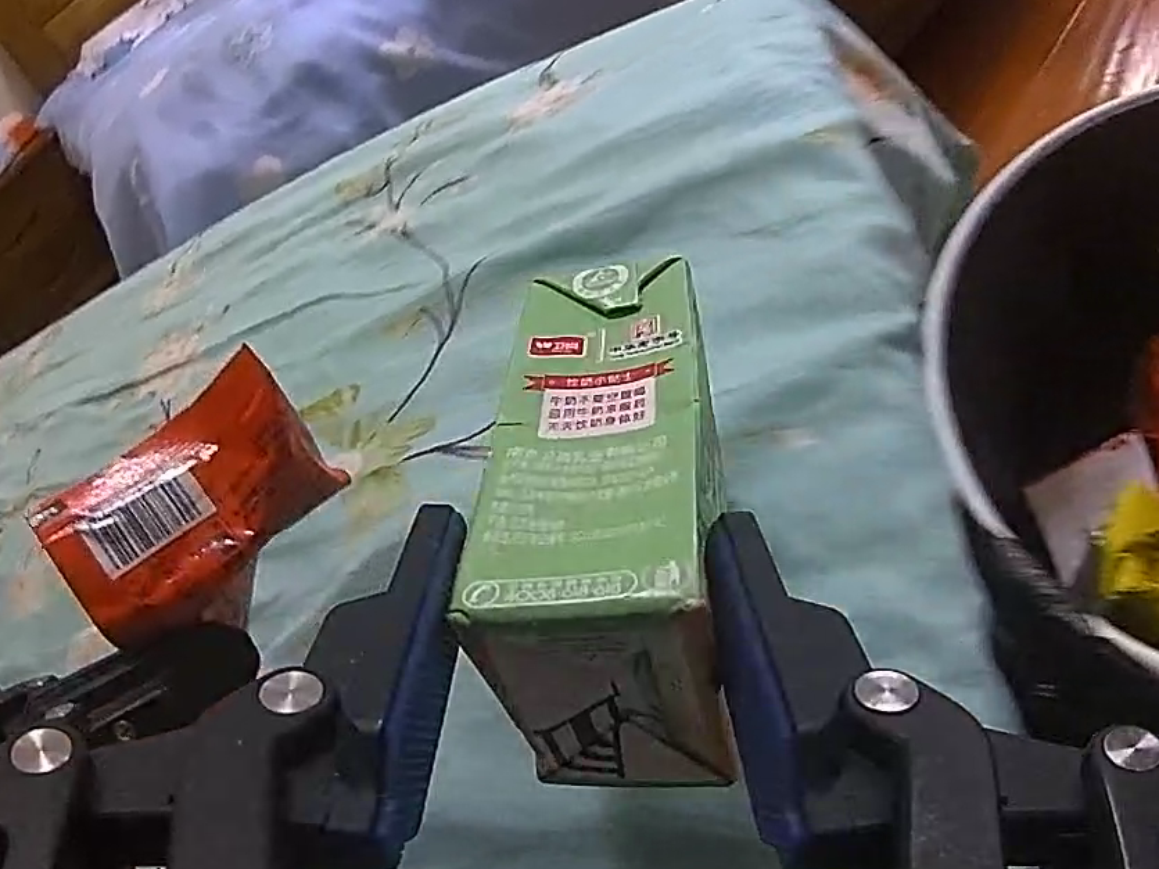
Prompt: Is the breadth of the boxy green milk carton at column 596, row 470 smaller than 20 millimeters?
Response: no

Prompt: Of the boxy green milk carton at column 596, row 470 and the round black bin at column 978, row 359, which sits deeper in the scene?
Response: round black bin

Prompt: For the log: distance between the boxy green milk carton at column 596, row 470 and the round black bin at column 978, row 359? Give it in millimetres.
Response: 150

